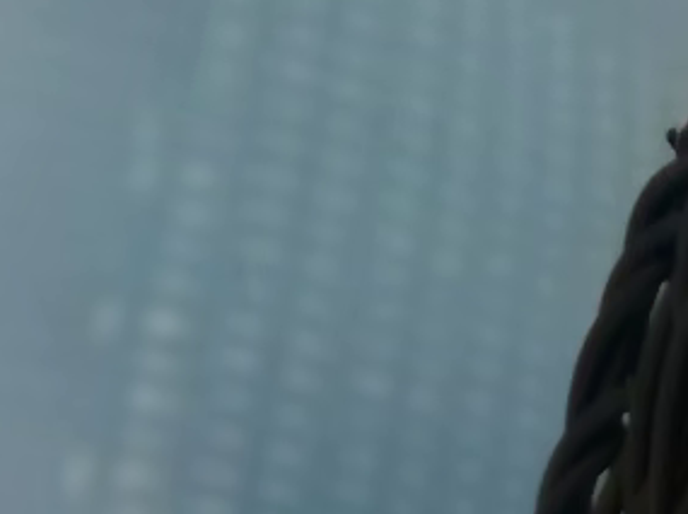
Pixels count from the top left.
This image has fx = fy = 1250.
- distance from camera to the point at (356, 307): 18.6cm.
- the point at (288, 394) z-depth: 18.0cm.
- the point at (20, 136) distance from lens: 16.3cm.
- viewer distance to the point at (247, 322): 17.8cm.
- sensor-to-point at (428, 261) distance: 19.0cm.
- Distance (the point at (428, 261), the point at (42, 406)): 6.1cm.
